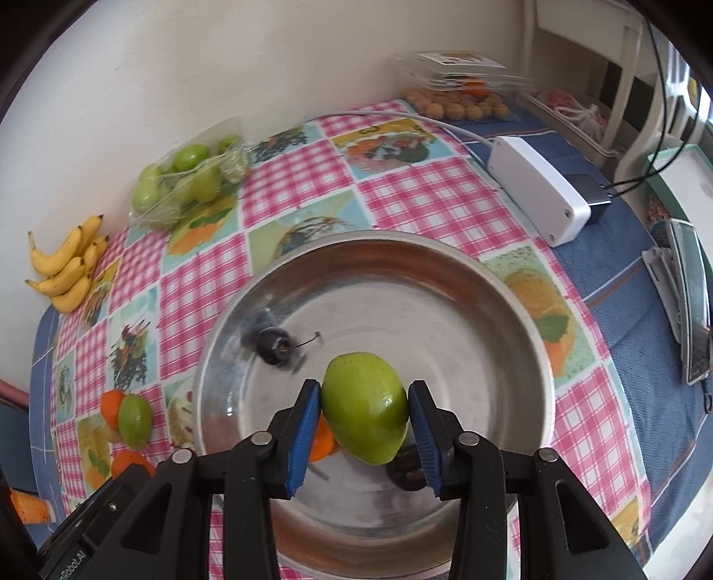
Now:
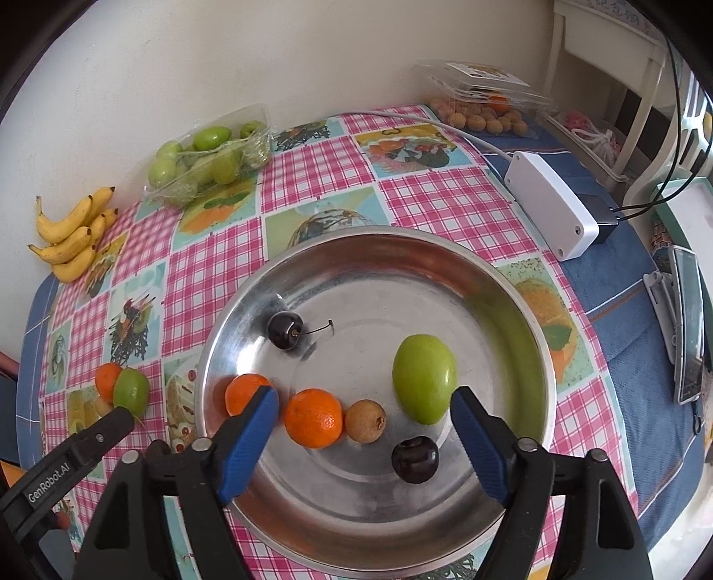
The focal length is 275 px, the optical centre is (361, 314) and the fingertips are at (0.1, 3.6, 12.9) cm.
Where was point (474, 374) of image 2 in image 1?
[467, 376]
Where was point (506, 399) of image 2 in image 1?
[503, 398]
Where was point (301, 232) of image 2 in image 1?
[283, 243]
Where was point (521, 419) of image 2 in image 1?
[519, 417]
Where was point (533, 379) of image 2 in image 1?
[527, 375]
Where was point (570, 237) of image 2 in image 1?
[560, 221]
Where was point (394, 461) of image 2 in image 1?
[390, 471]
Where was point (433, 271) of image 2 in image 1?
[417, 272]
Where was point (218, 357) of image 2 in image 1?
[211, 377]
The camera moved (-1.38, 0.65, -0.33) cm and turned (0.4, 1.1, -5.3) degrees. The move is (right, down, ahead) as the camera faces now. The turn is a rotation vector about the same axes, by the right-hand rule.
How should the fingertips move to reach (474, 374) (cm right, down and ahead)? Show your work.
In image 1: (467, 376)
Lens distortion: too large to triangulate
Depth by eye ≈ 17.4 cm
Right of the camera ≈ 7.7 cm
Down from the camera ≈ 4.1 cm
Offset = (right, down, depth) - fingertips = (7.7, 4.1, 17.4) - (0.1, 3.6, 12.9) = (7.6, 0.5, 4.5) cm
Between the fingers? no
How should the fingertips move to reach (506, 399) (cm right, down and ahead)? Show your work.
In image 1: (503, 398)
Lens distortion: too large to triangulate
Depth by eye ≈ 15.9 cm
Right of the camera ≈ 9.7 cm
Down from the camera ≈ 5.6 cm
Offset = (right, down, depth) - fingertips = (9.7, 5.6, 15.9) - (0.1, 3.6, 12.9) = (9.6, 2.0, 3.0) cm
Between the fingers? no
